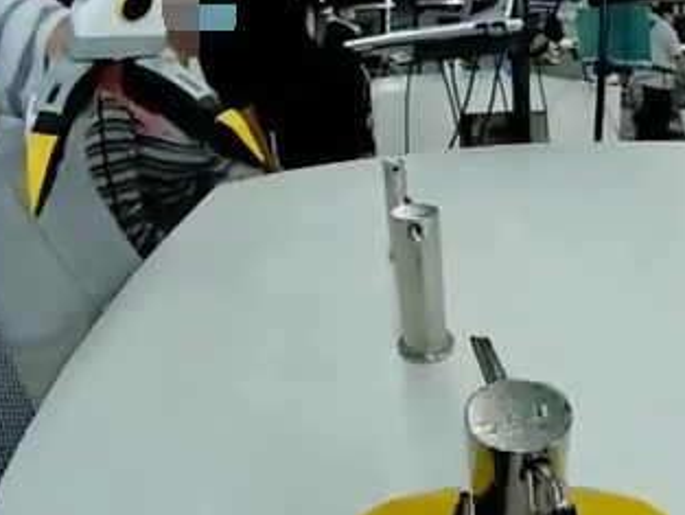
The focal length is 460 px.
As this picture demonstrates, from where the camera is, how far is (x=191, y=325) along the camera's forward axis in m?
0.271

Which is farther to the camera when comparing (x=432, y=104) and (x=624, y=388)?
(x=432, y=104)

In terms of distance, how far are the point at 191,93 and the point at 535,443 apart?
32.2 centimetres

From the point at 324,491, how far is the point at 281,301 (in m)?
0.147

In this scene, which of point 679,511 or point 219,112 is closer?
point 679,511

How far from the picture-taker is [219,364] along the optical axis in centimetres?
22.6

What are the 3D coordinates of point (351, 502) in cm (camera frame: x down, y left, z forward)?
(7.9, 0.2, 13.7)

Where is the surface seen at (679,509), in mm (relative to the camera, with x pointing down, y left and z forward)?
(79, -97, 98)

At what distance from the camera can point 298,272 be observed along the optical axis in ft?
1.021

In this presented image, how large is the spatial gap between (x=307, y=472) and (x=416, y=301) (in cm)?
8.2

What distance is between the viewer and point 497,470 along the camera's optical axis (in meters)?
0.078

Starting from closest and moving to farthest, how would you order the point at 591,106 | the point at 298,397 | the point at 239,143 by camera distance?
1. the point at 298,397
2. the point at 239,143
3. the point at 591,106

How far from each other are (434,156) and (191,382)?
1.503 ft

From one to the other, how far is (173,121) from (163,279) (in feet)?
0.381

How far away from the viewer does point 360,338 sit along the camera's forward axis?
0.745 ft

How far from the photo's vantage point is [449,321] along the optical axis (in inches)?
8.89

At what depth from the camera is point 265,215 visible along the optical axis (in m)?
0.447

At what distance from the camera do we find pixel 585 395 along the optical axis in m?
0.157

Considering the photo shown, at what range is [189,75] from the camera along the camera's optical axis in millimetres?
329

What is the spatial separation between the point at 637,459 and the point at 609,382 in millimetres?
44

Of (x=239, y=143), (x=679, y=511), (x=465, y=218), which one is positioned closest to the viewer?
(x=679, y=511)

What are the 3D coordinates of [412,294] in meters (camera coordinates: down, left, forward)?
(0.015, -0.029, 0.190)
